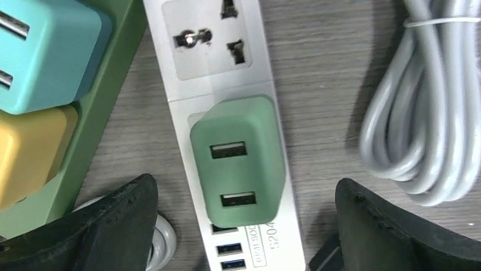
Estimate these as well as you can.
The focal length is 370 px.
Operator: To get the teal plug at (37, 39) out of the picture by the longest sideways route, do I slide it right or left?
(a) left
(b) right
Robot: b
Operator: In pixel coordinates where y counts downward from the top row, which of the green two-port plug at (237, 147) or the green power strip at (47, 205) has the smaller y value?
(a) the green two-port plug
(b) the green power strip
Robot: a
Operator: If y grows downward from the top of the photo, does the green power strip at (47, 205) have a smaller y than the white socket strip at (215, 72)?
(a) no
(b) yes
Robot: a
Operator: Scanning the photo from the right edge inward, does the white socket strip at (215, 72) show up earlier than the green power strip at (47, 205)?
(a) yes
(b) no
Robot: a
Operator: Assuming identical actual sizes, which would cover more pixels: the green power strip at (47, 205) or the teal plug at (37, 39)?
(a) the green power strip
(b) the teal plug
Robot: b
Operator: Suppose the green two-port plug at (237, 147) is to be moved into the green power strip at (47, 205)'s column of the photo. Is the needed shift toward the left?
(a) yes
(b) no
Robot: a
